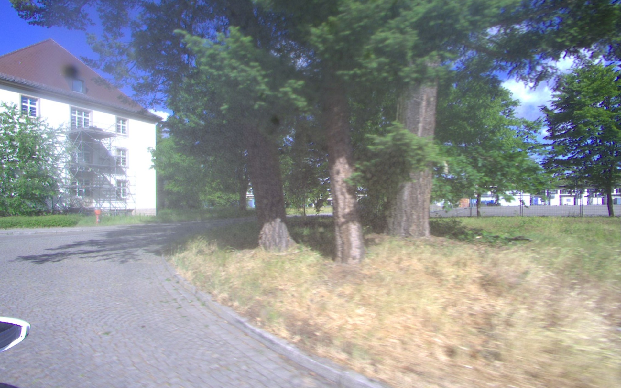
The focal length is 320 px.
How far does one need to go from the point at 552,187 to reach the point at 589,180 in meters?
17.4

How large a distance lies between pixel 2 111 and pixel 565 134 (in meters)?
39.8

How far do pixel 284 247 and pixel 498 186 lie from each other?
6194 millimetres

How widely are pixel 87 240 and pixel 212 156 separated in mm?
9952

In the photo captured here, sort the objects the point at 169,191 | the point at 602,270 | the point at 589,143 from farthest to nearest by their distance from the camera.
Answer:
the point at 169,191
the point at 589,143
the point at 602,270

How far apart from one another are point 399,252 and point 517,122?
19.3 m

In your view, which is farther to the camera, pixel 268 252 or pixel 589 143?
pixel 589 143

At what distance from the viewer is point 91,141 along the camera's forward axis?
33658 mm

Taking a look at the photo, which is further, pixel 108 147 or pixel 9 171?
pixel 108 147

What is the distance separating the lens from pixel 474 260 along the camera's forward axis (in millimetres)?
5318

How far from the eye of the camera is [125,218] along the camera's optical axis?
2548cm

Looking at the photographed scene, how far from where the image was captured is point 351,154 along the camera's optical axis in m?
5.68

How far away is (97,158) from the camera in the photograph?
3417 cm

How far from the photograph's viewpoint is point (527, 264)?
17.5ft

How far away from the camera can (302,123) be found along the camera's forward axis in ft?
18.3

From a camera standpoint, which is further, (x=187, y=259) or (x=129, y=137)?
(x=129, y=137)

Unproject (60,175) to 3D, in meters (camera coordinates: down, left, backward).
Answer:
(-2.04, 21.41, -27.17)

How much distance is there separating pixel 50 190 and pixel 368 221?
26159mm

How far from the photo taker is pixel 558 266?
549cm

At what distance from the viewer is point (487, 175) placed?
8.64 meters

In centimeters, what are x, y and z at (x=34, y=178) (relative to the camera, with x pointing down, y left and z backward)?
(-176, 2335, -2687)

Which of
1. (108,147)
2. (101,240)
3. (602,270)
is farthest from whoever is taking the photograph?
(108,147)

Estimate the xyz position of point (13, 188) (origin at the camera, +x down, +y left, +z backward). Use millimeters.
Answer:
(-848, 22447, -23961)
